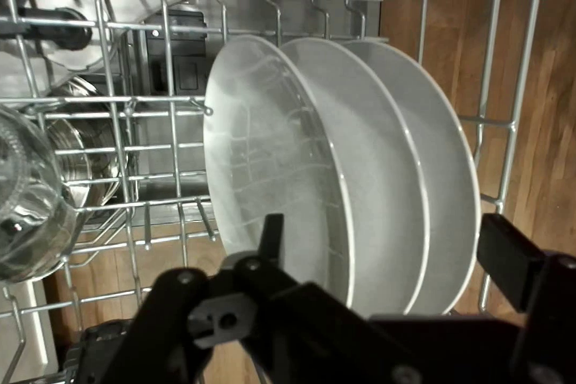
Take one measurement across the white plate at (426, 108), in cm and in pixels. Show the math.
Actual span ≈ 14.3 cm
Edge pixels: (394, 48), (457, 300)
Apparent span = sqrt((457 - 394)^2 + (300 - 48)^2) = 260 px
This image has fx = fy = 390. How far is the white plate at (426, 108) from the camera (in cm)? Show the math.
Distance from the camera = focal length * actual span / apparent span = 390 * 14.3 / 260 = 21.4 cm
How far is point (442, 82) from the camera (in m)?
1.087
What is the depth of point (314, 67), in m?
0.230
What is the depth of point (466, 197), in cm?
19.8
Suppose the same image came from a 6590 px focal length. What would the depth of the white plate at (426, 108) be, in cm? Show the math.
Distance from the camera = focal length * actual span / apparent span = 6590 * 14.3 / 260 = 362.4 cm
